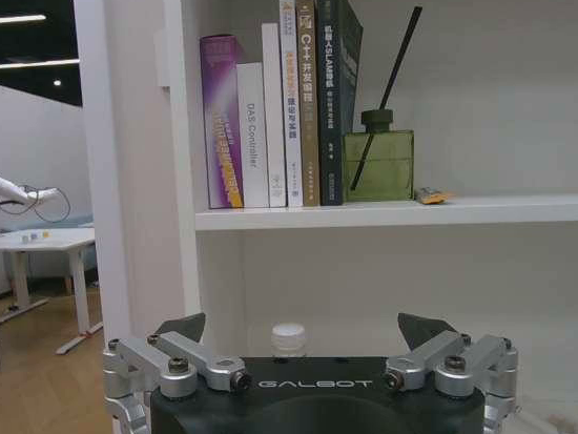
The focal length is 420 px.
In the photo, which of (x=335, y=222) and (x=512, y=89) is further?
(x=512, y=89)

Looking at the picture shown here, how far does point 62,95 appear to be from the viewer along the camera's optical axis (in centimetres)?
531.5

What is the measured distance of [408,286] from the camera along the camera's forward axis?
669 millimetres

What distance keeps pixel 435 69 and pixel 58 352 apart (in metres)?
2.830

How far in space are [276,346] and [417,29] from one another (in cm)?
50.3

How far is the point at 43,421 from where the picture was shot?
1.886m

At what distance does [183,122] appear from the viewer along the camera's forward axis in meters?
0.434

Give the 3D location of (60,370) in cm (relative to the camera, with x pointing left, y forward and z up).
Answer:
(135.9, 239.0, -91.3)

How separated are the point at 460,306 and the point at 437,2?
1.537 feet

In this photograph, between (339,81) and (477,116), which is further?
(477,116)

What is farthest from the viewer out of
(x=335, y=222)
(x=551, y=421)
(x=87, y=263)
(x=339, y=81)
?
(x=87, y=263)

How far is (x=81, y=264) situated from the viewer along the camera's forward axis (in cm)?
278.0

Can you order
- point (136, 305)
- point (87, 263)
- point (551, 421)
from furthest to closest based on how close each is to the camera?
point (87, 263), point (136, 305), point (551, 421)

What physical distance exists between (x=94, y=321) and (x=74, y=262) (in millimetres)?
629

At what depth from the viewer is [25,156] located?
4.090 meters

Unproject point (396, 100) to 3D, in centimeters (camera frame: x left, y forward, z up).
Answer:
(-16.6, 64.2, 18.0)

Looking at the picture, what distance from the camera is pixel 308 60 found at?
0.467m

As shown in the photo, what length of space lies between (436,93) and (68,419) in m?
2.127

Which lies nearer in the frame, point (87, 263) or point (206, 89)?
point (206, 89)

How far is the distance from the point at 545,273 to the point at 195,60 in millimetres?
602

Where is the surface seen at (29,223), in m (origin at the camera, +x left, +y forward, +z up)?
(2.431, 3.800, -0.059)

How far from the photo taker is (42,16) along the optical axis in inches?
195.04

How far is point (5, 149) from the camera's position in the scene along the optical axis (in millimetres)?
3856
